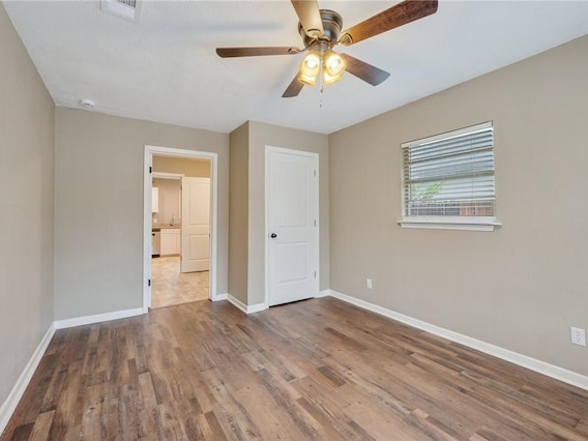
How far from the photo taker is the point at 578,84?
6.73 ft

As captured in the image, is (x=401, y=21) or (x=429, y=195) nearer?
(x=401, y=21)

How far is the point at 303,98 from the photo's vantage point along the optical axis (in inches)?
117

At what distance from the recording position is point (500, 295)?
2.45 m

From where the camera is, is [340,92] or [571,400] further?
[340,92]

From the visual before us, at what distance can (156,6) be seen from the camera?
1639 millimetres

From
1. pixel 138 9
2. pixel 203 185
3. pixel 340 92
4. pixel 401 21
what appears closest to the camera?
pixel 401 21

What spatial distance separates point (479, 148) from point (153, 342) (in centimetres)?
355

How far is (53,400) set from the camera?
1828 millimetres

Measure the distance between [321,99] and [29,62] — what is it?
2489 millimetres

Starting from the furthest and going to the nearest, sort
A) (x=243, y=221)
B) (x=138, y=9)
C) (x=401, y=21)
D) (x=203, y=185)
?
1. (x=203, y=185)
2. (x=243, y=221)
3. (x=138, y=9)
4. (x=401, y=21)

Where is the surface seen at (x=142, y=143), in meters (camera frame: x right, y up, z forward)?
(-1.91, 0.97, 3.48)

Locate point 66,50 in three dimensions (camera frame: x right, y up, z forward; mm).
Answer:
(-1684, 1260, 2029)

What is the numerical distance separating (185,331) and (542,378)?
10.2 feet

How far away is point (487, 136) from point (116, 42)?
3.07 m

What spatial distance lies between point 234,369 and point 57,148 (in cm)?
299

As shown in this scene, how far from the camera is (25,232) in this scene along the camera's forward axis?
6.64 ft

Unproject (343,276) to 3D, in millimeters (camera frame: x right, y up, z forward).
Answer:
(701, -812, 4071)

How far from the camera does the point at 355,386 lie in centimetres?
203

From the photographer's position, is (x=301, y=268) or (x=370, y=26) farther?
(x=301, y=268)

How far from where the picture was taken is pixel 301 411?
1.77 metres

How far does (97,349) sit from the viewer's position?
254cm

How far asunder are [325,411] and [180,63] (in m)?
2.75
